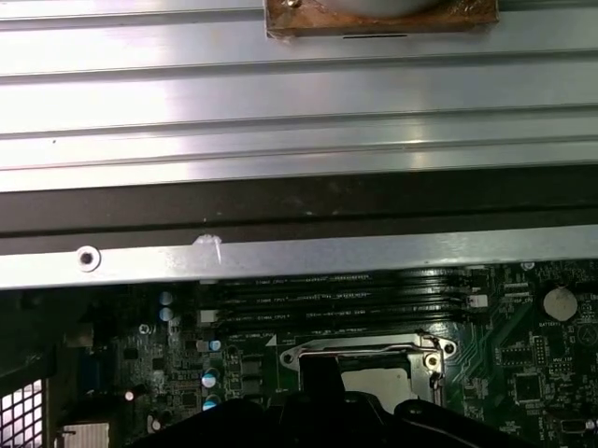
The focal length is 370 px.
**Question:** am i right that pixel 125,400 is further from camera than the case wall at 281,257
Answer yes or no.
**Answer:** Yes

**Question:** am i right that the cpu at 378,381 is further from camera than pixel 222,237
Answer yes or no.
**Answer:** Yes

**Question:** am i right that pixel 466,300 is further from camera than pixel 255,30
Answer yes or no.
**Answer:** No

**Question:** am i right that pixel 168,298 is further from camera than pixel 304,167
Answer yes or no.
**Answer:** No

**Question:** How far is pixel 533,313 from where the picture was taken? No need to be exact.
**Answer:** Looking through the camera, pixel 533,313 is about 22 cm away.

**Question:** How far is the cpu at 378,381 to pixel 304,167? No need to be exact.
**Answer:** The straight-line distance between the cpu at 378,381 and pixel 304,167 is 14 cm.

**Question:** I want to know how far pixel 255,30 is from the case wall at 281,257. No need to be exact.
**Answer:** In the real scene, pixel 255,30 and the case wall at 281,257 are separated by 23 cm, point to point.

